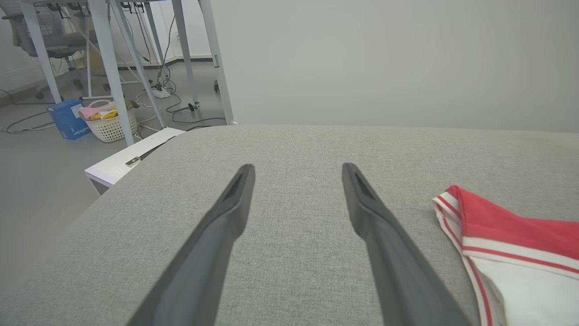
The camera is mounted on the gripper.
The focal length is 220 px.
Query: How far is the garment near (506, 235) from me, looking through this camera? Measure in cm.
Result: Close to 18.7 cm.
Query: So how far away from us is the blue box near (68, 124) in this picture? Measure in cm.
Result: Roughly 131.9 cm from the viewpoint.
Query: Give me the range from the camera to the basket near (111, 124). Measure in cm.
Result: Estimated at 125.3 cm.
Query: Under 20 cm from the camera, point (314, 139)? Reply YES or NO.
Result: NO
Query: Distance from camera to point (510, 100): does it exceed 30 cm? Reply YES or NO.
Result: YES
